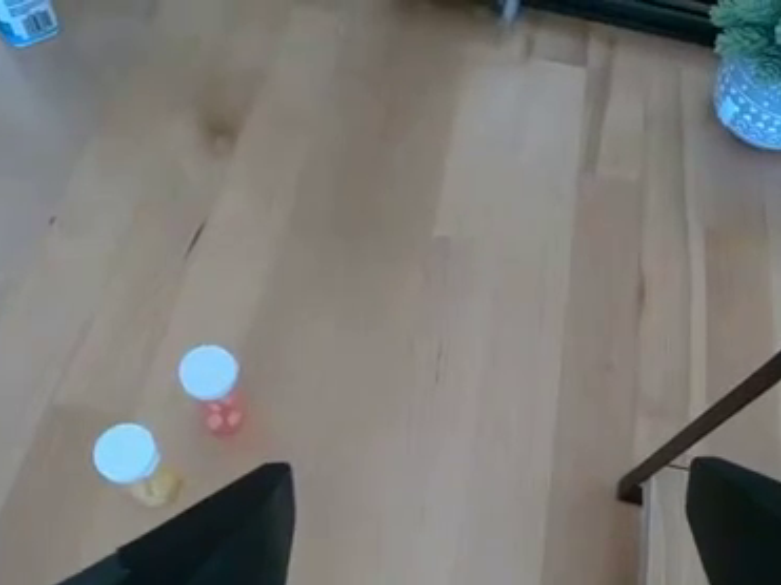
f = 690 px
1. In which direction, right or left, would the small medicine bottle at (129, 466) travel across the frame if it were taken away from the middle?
Left
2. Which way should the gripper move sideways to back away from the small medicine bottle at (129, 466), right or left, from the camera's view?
Right
